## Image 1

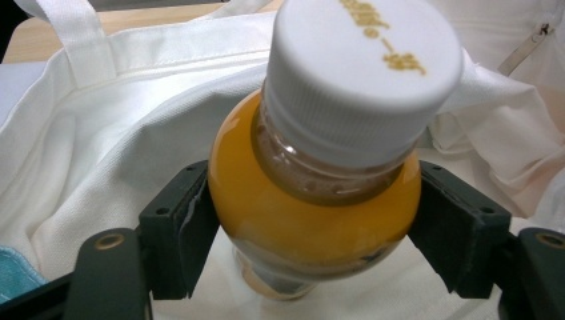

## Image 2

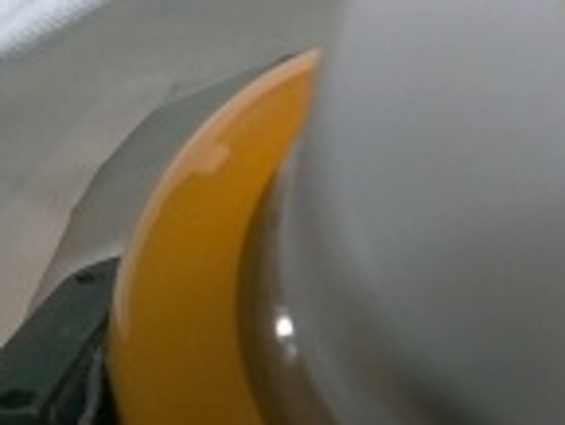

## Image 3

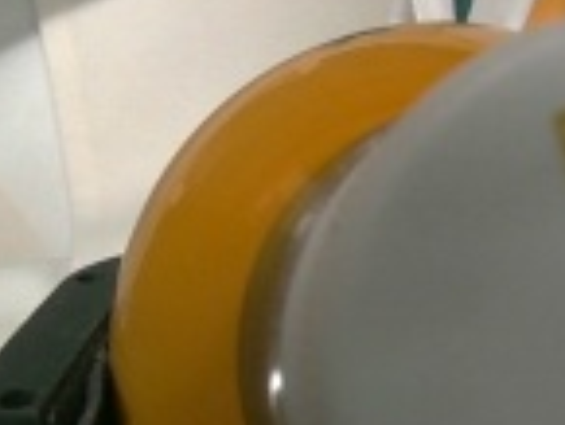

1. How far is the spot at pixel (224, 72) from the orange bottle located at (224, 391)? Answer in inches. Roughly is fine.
9 inches
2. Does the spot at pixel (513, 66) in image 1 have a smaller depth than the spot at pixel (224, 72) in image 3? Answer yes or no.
Yes
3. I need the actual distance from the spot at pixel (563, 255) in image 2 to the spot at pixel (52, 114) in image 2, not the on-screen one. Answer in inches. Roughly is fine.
6 inches
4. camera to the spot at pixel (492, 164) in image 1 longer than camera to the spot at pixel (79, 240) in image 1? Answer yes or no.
Yes
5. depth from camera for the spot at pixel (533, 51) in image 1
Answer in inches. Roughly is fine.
7 inches
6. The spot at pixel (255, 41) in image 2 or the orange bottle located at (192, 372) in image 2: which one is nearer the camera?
The orange bottle located at (192, 372) in image 2
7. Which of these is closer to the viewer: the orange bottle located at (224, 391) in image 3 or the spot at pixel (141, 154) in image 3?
The orange bottle located at (224, 391) in image 3
